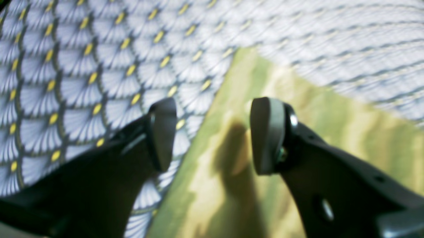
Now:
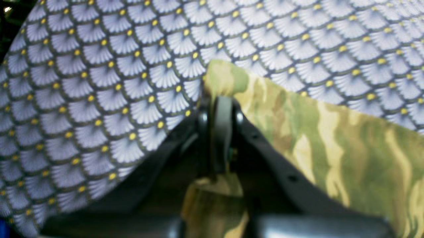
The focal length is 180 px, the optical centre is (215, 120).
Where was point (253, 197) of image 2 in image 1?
on the gripper
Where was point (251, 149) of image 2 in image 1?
on the gripper
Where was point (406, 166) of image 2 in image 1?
out of view
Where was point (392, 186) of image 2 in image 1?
out of view
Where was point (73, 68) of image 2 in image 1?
out of view
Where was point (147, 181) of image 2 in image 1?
on the gripper
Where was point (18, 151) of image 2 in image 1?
out of view
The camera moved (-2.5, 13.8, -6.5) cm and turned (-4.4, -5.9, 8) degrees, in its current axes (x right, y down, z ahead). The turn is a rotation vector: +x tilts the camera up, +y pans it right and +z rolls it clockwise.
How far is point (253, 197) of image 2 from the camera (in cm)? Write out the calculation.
In image 1: it moves with the camera, so can't triangulate
Depth by eye ~ 8.1 cm
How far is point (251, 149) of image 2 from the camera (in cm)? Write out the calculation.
In image 1: it moves with the camera, so can't triangulate
Depth by eye ~ 8.2 cm
